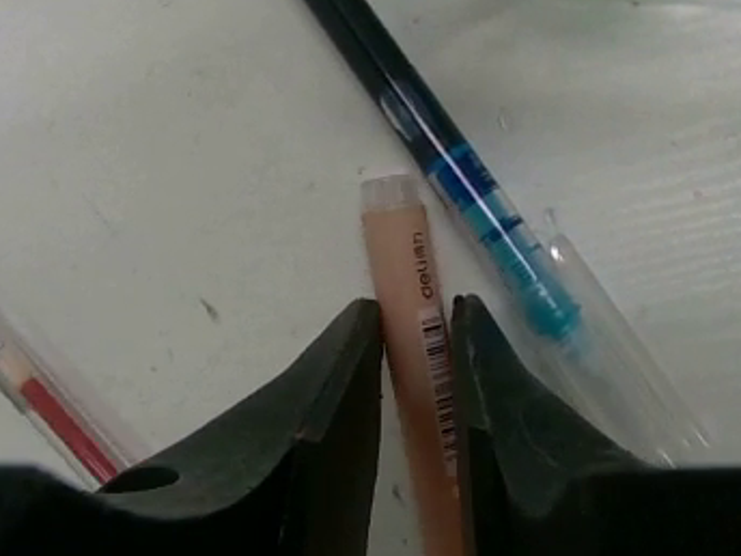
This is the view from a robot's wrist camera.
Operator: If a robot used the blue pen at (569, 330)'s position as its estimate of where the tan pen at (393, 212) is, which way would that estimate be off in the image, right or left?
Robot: right
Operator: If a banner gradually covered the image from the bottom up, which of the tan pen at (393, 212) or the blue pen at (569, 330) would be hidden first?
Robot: the blue pen
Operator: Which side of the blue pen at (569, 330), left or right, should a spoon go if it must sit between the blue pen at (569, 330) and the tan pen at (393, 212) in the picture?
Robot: left
